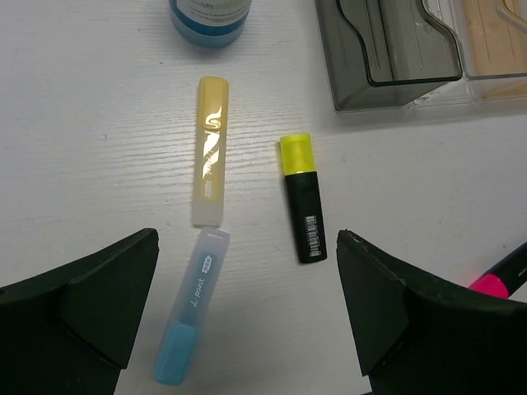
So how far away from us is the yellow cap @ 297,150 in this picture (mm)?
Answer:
About 261 millimeters
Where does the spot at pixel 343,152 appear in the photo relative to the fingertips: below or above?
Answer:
Above
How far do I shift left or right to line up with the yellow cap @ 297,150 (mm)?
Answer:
Right: 37 millimeters
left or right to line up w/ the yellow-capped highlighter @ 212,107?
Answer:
Left
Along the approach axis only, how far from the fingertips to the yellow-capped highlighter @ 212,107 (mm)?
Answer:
About 137 millimeters
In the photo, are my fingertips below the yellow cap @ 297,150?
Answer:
Yes
